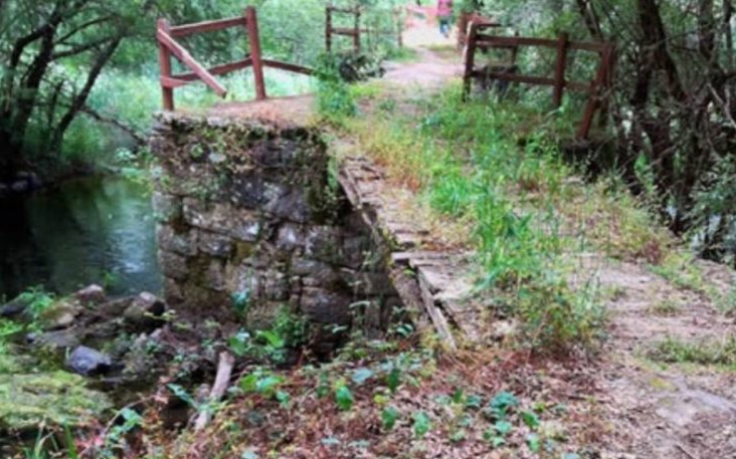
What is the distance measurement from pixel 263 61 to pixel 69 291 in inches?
168

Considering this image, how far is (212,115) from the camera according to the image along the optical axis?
7.58 meters

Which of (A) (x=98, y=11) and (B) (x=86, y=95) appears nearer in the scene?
(A) (x=98, y=11)

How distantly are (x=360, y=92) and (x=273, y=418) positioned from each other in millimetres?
6978

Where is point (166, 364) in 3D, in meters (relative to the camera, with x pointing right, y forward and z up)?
(-1.94, 7.37, -1.29)

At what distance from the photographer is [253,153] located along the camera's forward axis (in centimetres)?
722

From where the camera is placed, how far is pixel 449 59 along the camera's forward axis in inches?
630

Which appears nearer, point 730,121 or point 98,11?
point 730,121

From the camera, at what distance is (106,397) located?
6842 mm

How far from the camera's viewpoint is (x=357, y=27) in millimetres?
14850

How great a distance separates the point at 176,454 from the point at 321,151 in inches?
174

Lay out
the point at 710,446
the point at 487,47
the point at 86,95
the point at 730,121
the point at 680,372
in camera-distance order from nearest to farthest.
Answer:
the point at 710,446 → the point at 680,372 → the point at 730,121 → the point at 487,47 → the point at 86,95

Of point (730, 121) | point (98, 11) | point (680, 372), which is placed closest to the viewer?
point (680, 372)

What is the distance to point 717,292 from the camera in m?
4.06

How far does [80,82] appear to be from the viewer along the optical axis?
17.5m

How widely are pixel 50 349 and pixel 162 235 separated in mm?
1681

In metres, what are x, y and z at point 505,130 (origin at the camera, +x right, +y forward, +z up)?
(1.39, 7.80, 1.01)

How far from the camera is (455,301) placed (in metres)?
3.67

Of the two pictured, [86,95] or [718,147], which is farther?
[86,95]

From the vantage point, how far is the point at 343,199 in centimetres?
687

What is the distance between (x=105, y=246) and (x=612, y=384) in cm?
1080

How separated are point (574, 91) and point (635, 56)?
1045mm

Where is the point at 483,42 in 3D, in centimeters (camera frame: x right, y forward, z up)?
(143, 951, 231)
